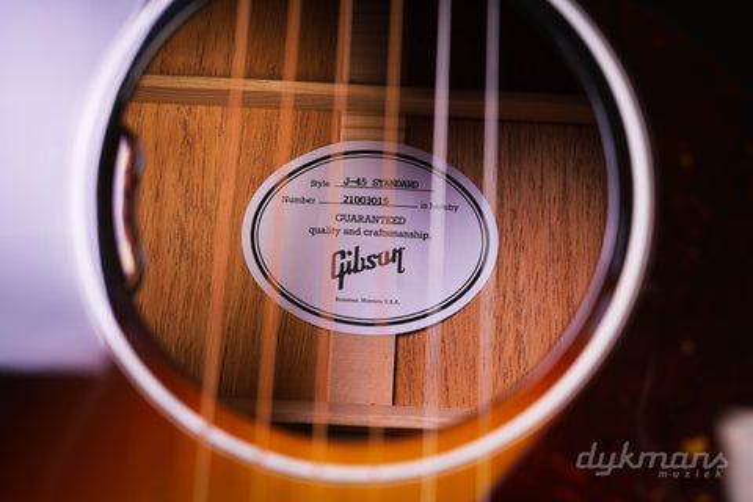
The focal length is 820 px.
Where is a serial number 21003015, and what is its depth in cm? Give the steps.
Position in the image: (364, 200)
Edge pixels: (342, 198), (388, 201)
Size in pixels = √((388 − 342)² + (201 − 198)²) = 46 px
Actual size ≈ 1.2 cm
Distance = focal length × actual size / size in pixels = 820 × 1.2 / 46 = 21.4 cm
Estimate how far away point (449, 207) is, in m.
0.217
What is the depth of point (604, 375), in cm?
14.1
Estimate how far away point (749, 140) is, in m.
0.146
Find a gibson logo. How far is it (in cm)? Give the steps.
Position in the image: (363, 262)
Edge pixels: (333, 267), (402, 256)
Size in pixels = √((402 − 333)² + (267 − 256)²) = 70 px
Actual size ≈ 1.9 cm
Distance = focal length × actual size / size in pixels = 820 × 1.9 / 70 = 22.3 cm
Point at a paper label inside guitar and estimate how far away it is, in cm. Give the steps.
Position in the image: (371, 239)
Edge pixels: (245, 229), (496, 245)
Size in pixels = √((496 − 245)² + (245 − 229)²) = 252 px
Actual size ≈ 6.7 cm
Distance = focal length × actual size / size in pixels = 820 × 6.7 / 252 = 21.8 cm
